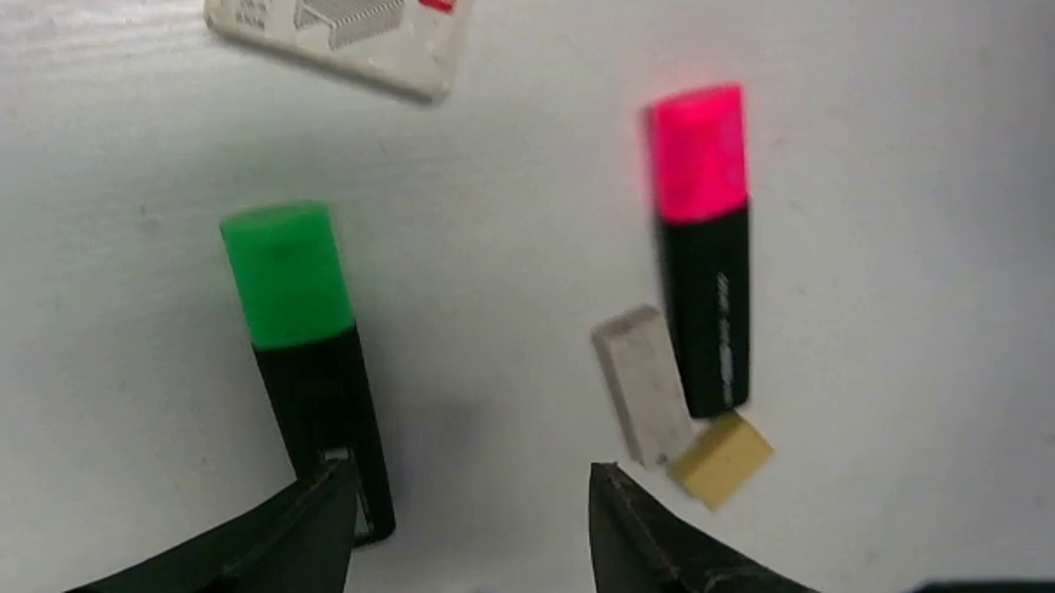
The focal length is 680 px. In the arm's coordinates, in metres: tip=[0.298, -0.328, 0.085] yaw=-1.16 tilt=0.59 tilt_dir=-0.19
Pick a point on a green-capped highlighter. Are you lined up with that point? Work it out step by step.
Green-capped highlighter: pixel (308, 367)
Going straight down, the gripper lands at: (402, 376)
Gap right in the picture ≈ -0.028 m
Gap up in the picture ≈ 0.011 m
Picture right, in the arm's axes = (cos(yaw), sin(yaw)) = (cos(-1.16), sin(-1.16)) = (0.399, -0.917)
Picture up, in the arm's axes = (-sin(yaw), cos(yaw)) = (0.917, 0.399)
Move = gap right × picture right + gap up × picture up = -0.028 × (0.399, -0.917) + 0.011 × (0.917, 0.399) = (-0.001, 0.030) m
Goal = tip + move = (0.298, -0.328) + (-0.001, 0.030) = (0.297, -0.298) m
Length of the move = √((-0.001)² + 0.030²) = 0.030 m
Lined up (within 0.02 m)? 0.030 ≥ 0.02, so no
